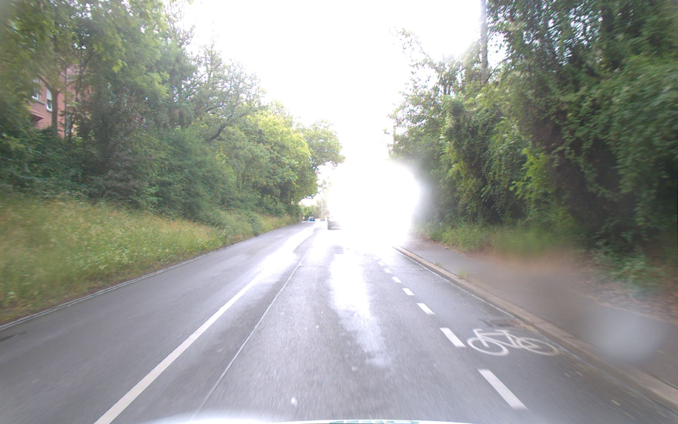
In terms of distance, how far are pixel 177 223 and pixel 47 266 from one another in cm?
1397

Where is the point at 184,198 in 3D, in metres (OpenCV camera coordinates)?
(-7.87, -0.50, 28.01)

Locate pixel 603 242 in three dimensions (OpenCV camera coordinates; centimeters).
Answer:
(547, 68, 1205)

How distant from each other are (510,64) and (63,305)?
9.36 metres

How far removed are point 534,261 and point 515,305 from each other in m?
4.90

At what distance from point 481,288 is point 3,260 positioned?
8707mm

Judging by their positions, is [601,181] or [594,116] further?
[601,181]

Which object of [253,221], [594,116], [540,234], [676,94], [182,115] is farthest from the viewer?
[253,221]

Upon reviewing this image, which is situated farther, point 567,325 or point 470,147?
point 470,147

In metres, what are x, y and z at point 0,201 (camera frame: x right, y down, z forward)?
(-8.57, -0.15, 14.18)

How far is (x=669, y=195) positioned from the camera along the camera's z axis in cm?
955

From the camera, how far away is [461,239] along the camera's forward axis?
2013 cm

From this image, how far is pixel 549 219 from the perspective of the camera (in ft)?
49.1

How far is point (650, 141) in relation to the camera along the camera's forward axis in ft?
29.3

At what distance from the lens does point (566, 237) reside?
13.8m

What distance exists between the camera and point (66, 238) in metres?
13.8

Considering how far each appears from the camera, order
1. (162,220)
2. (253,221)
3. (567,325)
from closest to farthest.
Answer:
(567,325)
(162,220)
(253,221)

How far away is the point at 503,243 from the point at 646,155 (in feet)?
21.6

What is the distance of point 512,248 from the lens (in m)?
15.2

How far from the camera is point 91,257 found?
12992 millimetres

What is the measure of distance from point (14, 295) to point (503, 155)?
41.1 ft

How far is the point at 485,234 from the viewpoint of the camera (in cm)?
1860

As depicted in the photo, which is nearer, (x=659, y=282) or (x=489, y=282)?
(x=659, y=282)
